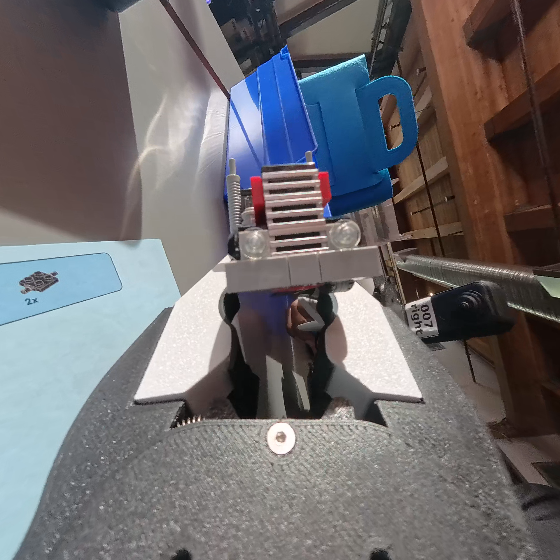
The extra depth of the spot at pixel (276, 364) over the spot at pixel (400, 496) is 22.4 cm.
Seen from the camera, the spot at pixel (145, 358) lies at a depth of 7.2 cm.
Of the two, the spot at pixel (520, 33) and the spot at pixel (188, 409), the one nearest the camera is the spot at pixel (188, 409).
